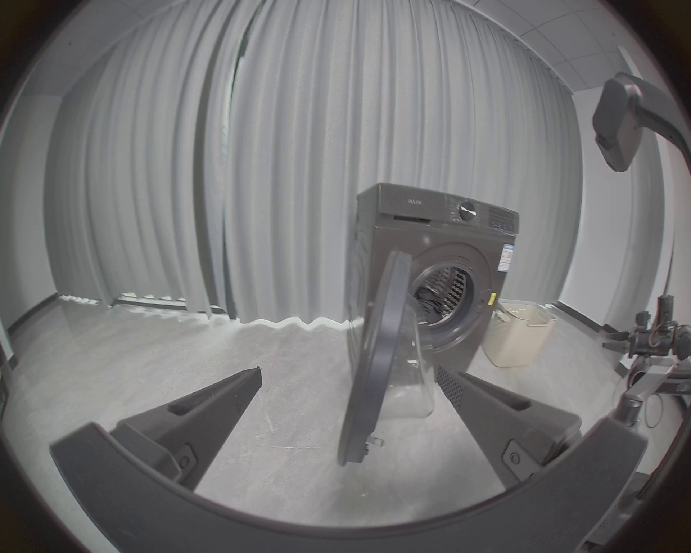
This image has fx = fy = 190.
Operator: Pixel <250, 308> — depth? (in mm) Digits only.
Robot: 1159
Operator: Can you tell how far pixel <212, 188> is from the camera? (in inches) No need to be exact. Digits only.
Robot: 35
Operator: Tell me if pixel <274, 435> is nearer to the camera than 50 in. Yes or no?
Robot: Yes
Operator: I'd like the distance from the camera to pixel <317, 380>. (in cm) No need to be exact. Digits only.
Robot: 82
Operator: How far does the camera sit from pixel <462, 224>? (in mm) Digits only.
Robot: 523
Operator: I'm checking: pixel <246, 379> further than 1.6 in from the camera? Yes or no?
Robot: Yes
